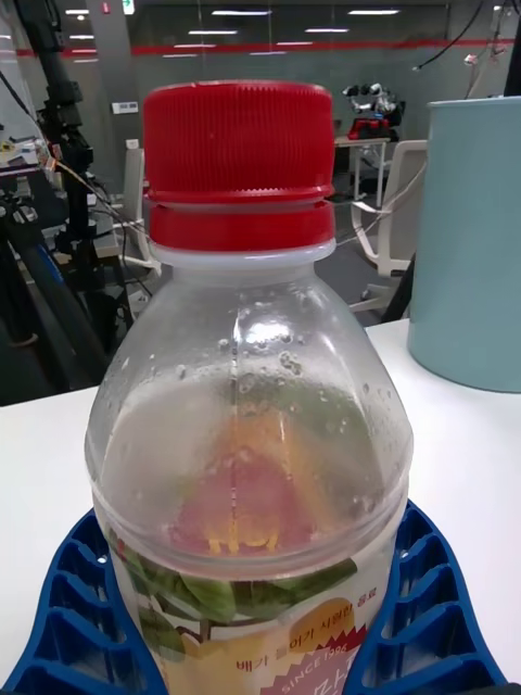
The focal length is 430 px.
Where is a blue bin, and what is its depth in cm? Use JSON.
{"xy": [467, 238], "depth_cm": 32.4}
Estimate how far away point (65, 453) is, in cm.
32.8
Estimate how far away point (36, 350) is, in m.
0.691
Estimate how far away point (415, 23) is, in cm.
644.5
